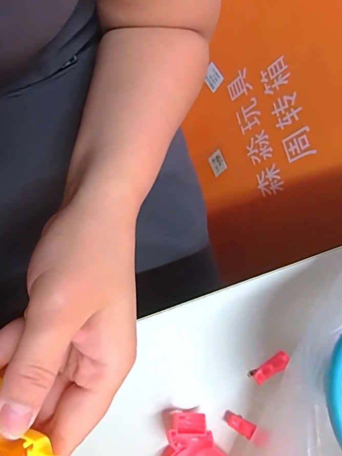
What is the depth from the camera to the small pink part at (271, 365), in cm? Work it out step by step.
Edges: (253, 379), (288, 356)
True size across the line of sight ≈ 2.9 cm
Size in pixels = √((288 - 253)² + (379 - 356)²) = 42 px
Focal length ≈ 360 px
Distance from the camera = focal length · true size / size in pixels = 360 · 2.9 / 42 = 24.9 cm
